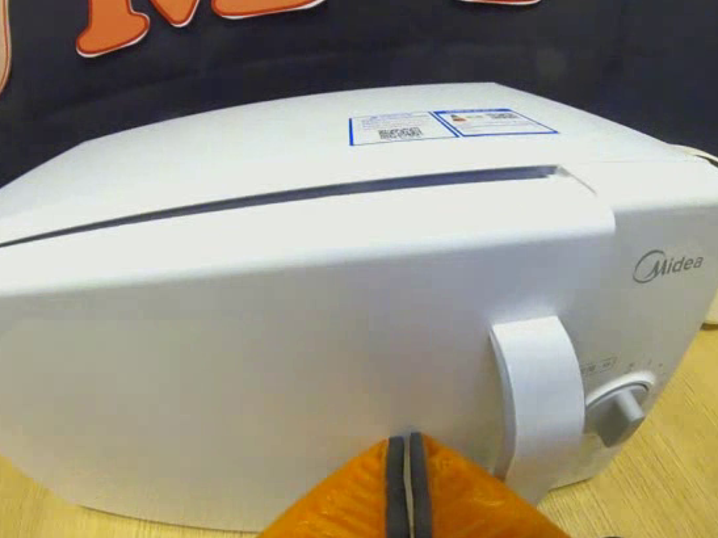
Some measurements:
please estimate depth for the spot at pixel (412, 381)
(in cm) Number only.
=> 12.7
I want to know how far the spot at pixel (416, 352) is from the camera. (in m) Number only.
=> 0.119
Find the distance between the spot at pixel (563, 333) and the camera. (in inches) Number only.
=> 4.4
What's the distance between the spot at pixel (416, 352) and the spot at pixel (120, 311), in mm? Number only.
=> 88
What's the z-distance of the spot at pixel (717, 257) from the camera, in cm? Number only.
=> 11.3
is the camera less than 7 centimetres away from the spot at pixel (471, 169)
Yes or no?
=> No.
